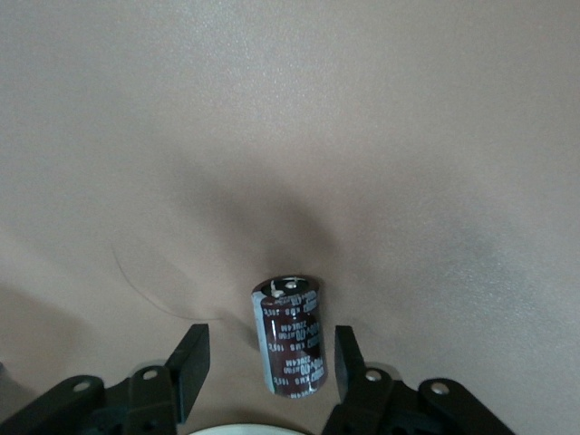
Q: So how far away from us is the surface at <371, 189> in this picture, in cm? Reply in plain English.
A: The distance between the lens and the surface at <371, 189> is 15.8 cm.
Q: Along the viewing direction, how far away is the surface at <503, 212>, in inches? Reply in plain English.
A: The distance from the camera to the surface at <503, 212> is 6.2 in.
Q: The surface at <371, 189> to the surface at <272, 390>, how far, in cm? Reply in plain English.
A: The Euclidean distance from the surface at <371, 189> to the surface at <272, 390> measures 10.0 cm.
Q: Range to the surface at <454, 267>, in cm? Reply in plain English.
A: Seen from the camera, the surface at <454, 267> lies at a depth of 16.3 cm.
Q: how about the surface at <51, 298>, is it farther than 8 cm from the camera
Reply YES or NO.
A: YES
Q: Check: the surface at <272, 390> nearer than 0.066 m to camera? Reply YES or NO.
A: NO
